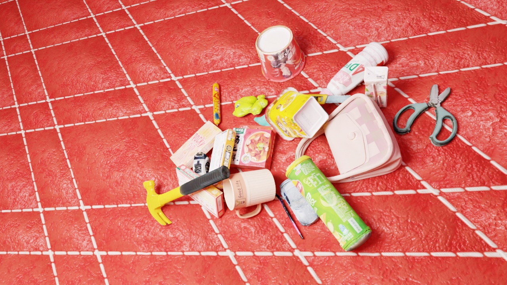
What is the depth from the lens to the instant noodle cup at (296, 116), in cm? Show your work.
Opposite edges: (276, 98), (313, 135)
Actual size across the line of sight ≈ 13.1 cm
Apparent size = √((313 − 276)² + (135 − 98)²) = 52 px
Focal length ≈ 360 px
Depth = focal length × actual size ÷ apparent size = 360 × 13.1 ÷ 52 = 90.7 cm
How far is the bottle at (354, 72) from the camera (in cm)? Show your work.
Opposite edges: (328, 95), (383, 46)
Actual size across the line of sight ≈ 19.4 cm
Apparent size = √((383 − 328)² + (95 − 46)²) = 74 px
Depth = focal length × actual size ÷ apparent size = 360 × 19.4 ÷ 74 = 94.4 cm
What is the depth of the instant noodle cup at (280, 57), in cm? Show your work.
Opposite edges: (273, 26), (287, 80)
Actual size across the line of sight ≈ 16.3 cm
Apparent size = √((287 − 273)² + (80 − 26)²) = 56 px
Depth = focal length × actual size ÷ apparent size = 360 × 16.3 ÷ 56 = 104.8 cm
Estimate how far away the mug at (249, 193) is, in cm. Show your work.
Opposite edges: (223, 192), (276, 192)
Actual size across the line of sight ≈ 12.6 cm
Apparent size = 276 − 223 = 53 px
Depth = focal length × actual size ÷ apparent size = 360 × 12.6 ÷ 53 = 85.6 cm
